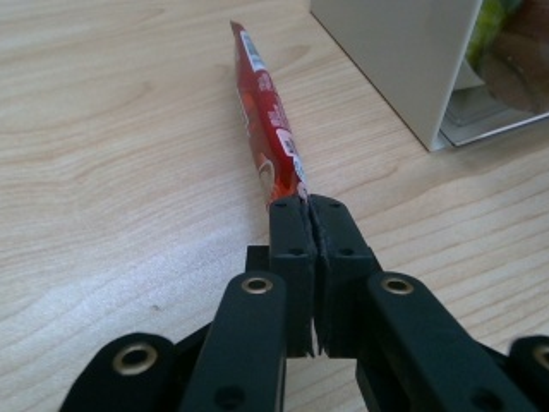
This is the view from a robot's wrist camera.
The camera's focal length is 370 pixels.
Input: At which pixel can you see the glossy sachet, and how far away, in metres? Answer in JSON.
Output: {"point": [268, 129], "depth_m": 0.134}
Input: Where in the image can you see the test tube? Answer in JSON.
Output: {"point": null}
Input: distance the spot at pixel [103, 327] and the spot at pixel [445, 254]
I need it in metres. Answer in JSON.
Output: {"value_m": 0.135}
